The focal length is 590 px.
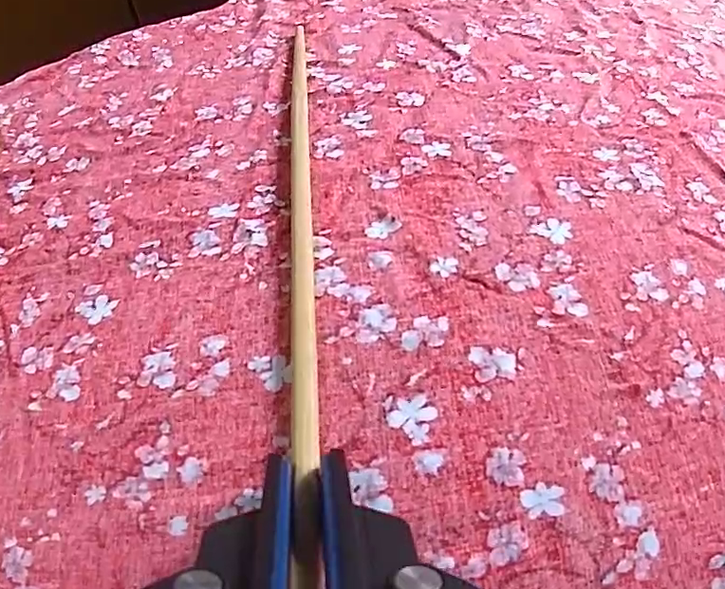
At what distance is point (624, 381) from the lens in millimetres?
140

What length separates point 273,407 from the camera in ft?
0.462

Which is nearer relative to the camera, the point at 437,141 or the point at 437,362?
the point at 437,362

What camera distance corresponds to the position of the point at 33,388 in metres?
0.147

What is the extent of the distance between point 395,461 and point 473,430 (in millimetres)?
20

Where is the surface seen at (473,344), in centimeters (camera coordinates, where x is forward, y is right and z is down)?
(15.0, 2.9, 1.3)

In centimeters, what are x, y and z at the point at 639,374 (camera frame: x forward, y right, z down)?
(14.1, 7.4, 2.0)

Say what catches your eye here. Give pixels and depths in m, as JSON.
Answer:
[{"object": "single chopstick", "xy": [301, 243], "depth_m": 0.173}]

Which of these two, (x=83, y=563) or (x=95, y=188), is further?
(x=95, y=188)

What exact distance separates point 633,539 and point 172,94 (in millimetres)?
249

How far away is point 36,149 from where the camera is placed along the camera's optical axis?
0.230 metres

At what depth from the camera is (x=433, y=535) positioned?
0.389ft

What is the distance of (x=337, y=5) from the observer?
30.3 centimetres

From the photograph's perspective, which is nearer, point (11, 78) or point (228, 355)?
point (228, 355)

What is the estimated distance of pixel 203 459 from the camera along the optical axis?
132 mm

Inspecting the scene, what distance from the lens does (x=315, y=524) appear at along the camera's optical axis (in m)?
0.117

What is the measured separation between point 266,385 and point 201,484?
3.0 cm

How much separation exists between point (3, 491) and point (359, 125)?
6.94 inches
